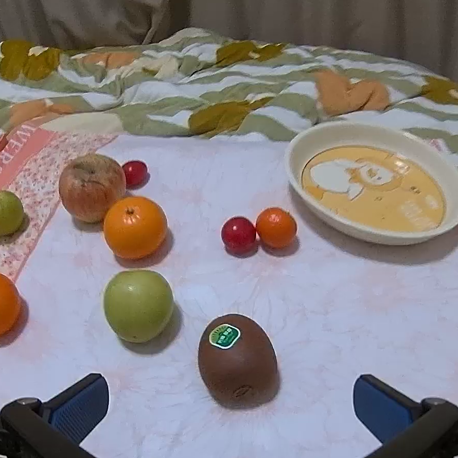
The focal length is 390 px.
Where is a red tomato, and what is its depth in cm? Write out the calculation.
Pixel: (238, 235)
Opposite edges: (221, 239), (256, 233)
Span in the image = √((256 − 221)² + (239 − 233)²) = 36 px
Real span ≈ 3.1 cm
Distance = focal length × real span ÷ span in the image = 390 × 3.1 ÷ 36 = 33.6 cm
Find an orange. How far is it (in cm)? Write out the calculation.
Pixel: (135, 228)
Opposite edges: (103, 236), (166, 219)
Span in the image = √((166 − 103)² + (236 − 219)²) = 65 px
Real span ≈ 5.8 cm
Distance = focal length × real span ÷ span in the image = 390 × 5.8 ÷ 65 = 34.8 cm
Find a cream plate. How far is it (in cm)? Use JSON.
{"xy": [451, 176], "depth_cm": 36.4}
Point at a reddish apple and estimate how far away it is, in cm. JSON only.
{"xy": [91, 188], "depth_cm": 34.5}
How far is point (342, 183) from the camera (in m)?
0.39
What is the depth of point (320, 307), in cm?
30.8
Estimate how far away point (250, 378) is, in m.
0.24
